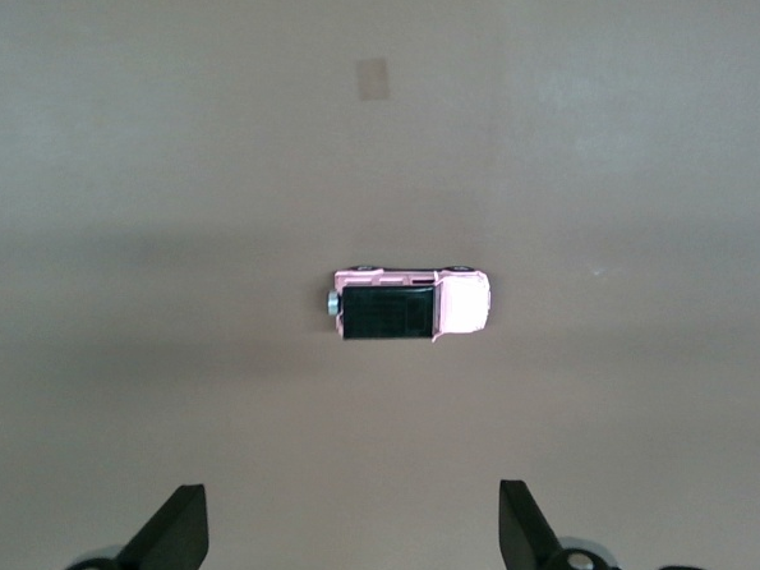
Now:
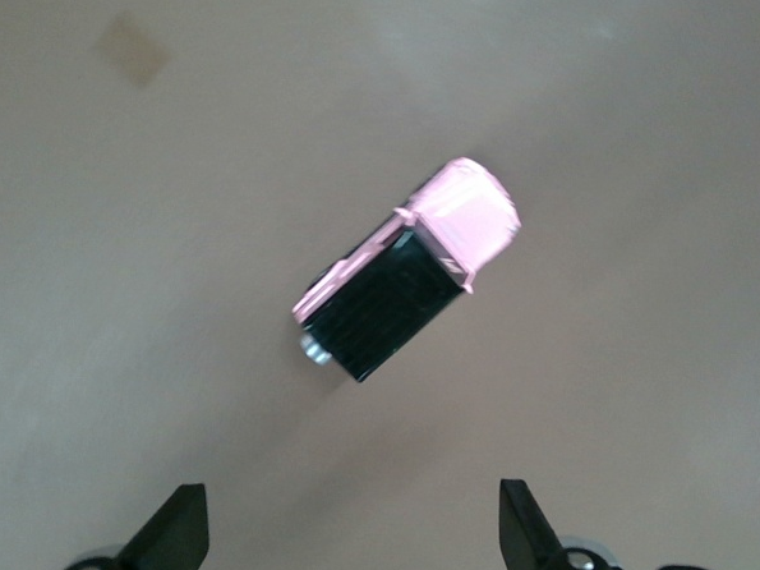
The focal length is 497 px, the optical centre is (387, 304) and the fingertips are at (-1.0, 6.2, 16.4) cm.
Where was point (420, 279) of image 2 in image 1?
[418, 315]
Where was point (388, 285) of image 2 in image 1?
[401, 305]
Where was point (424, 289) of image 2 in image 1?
[416, 321]
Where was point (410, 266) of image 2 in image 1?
[419, 304]
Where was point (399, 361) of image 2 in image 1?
[373, 345]
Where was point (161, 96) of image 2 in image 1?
[366, 111]
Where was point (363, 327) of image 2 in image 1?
[371, 314]
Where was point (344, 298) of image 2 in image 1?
[374, 294]
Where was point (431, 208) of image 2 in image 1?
[448, 284]
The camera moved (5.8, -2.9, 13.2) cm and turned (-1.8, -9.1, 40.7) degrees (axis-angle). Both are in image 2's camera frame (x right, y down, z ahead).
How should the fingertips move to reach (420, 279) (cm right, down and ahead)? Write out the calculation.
Match in image 1: (418, 315)
Lens distortion: small
With the camera's turn undone = (418, 315) rotated by (1.8, 9.1, -40.7) degrees = (486, 250)
Disparity in x = 486 − 420 = 66 px
Pixels from centre = 486 − 387 = 99 px
Depth = (focal length × move right − pixels from centre × move ahead) ÷ disparity = (497 × 5.8 − 99 × 13.2) ÷ 66 = (2882.6 − 1306.8) ÷ 66 = 1575.8 ÷ 66 = 23.9 cm
Right of the camera = (x − centre x) × depth ÷ focal length = (420 − 387) × 23.9 ÷ 497 = 1.6 cm
Down from the camera = (y − centre y) × depth ÷ focal length = (279 − 304) × 23.9 ÷ 497 = -1.2 cm
From the fingertips = (right, down, depth) − fingertips = (1.6, -1.2, 23.9) − (-1.0, 6.2, 16.4) = (2.6, -7.4, 7.5) cm
Between the fingers? no
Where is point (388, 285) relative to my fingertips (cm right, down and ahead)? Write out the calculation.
Match in image 1: (401, 305)
Lens distortion: small
With the camera's turn undone = (401, 305) rotated by (1.8, 9.1, -40.7) degrees = (466, 254)
Disparity in x = 466 − 388 = 78 px
Pixels from centre = 466 − 387 = 79 px
Depth = (focal length × move right − pixels from centre × move ahead) ÷ disparity = (497 × 5.8 − 79 × 13.2) ÷ 78 = (2882.6 − 1042.8) ÷ 78 = 1839.8 ÷ 78 = 23.6 cm
Right of the camera = (x − centre x) × depth ÷ focal length = (388 − 387) × 23.6 ÷ 497 = 0.0 cm
Down from the camera = (y − centre y) × depth ÷ focal length = (285 − 304) × 23.6 ÷ 497 = -0.9 cm
From the fingertips = (right, down, depth) − fingertips = (0.0, -0.9, 23.6) − (-1.0, 6.2, 16.4) = (1.0, -7.1, 7.2) cm
Between the fingers? no
